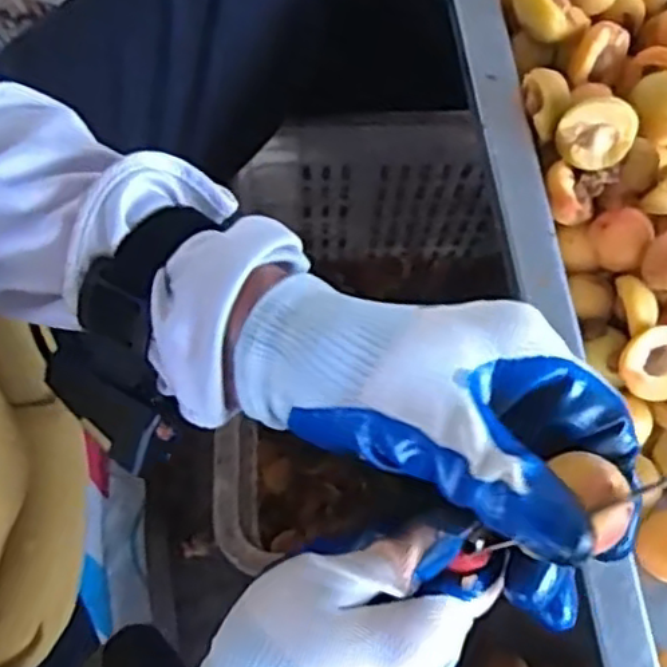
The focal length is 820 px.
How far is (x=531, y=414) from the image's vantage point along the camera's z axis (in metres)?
0.28

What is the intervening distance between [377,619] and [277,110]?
45.8cm

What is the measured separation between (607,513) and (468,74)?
307 mm

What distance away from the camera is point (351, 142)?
68.2 cm

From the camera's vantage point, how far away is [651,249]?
447 millimetres

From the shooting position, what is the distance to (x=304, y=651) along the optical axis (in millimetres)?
289

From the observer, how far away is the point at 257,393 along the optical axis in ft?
1.03

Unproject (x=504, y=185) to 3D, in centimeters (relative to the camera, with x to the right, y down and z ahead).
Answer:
(9.6, -8.3, 46.5)

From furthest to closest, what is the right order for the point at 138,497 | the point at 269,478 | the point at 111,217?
the point at 269,478 → the point at 138,497 → the point at 111,217

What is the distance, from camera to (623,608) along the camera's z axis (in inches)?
15.56

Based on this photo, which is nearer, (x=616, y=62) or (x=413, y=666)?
(x=413, y=666)

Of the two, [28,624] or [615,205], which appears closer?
[28,624]

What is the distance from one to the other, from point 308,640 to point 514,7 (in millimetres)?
391

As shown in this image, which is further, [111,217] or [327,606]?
[111,217]

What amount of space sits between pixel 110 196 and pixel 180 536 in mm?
565

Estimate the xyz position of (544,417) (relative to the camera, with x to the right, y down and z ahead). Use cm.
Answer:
(7.3, 2.9, 28.2)

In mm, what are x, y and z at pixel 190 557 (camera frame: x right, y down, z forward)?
(-144, 226, 826)

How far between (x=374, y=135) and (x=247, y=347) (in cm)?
41.3

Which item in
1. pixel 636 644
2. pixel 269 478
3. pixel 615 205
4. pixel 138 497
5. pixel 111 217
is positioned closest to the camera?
pixel 111 217

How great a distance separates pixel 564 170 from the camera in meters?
0.46

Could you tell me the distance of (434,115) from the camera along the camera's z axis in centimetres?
67.3

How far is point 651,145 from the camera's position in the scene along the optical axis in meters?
0.47

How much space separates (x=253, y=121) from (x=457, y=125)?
164 mm
